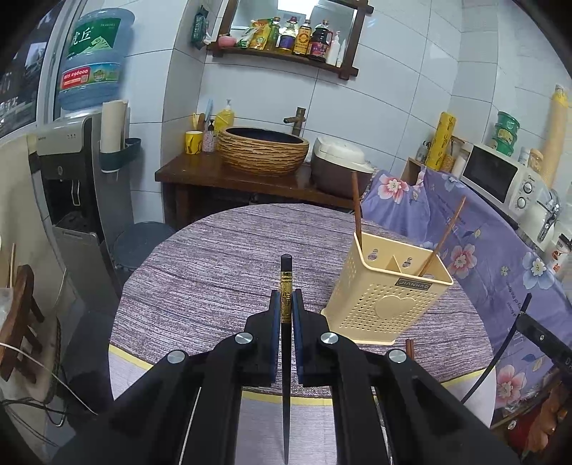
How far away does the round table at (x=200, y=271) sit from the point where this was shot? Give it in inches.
The depth is 14.2 inches.
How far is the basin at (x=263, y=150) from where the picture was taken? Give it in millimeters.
The depth is 719 millimeters.
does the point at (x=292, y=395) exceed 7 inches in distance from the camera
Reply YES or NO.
YES
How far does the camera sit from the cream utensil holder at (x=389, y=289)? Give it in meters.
It's roughly 0.229 meters from the lens.
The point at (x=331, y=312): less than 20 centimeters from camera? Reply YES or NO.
NO
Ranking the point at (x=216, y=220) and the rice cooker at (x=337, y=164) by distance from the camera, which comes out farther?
Farther: the rice cooker at (x=337, y=164)
